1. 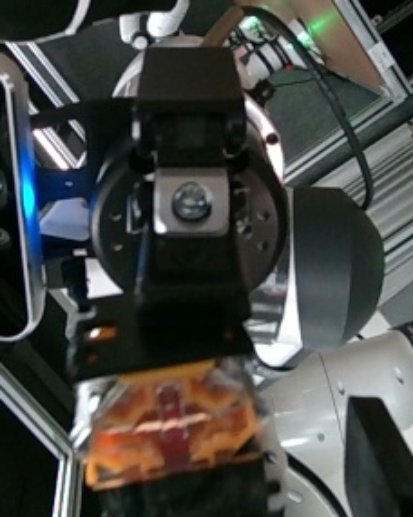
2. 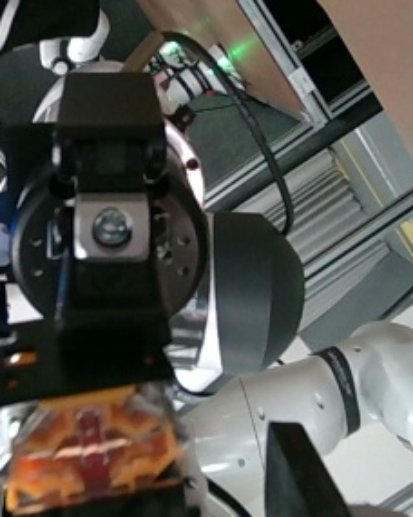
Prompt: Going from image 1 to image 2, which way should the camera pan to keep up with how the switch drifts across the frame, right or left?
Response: Left

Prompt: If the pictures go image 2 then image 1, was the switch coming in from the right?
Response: No

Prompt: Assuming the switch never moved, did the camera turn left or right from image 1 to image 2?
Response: Right

